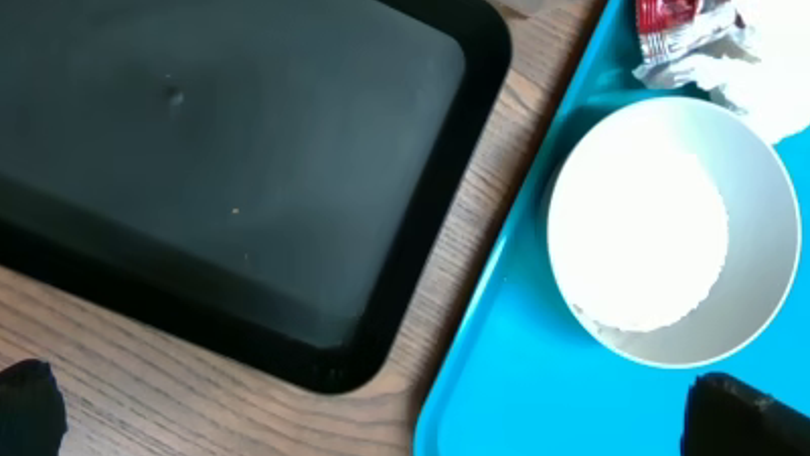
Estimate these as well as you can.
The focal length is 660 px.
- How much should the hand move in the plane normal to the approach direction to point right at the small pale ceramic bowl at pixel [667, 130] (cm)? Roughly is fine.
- Go 14 cm right and 5 cm down.
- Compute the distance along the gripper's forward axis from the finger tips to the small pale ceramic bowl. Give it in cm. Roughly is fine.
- Approx. 23 cm.
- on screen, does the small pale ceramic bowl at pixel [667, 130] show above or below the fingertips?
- The small pale ceramic bowl at pixel [667, 130] appears above the fingertips in the picture.
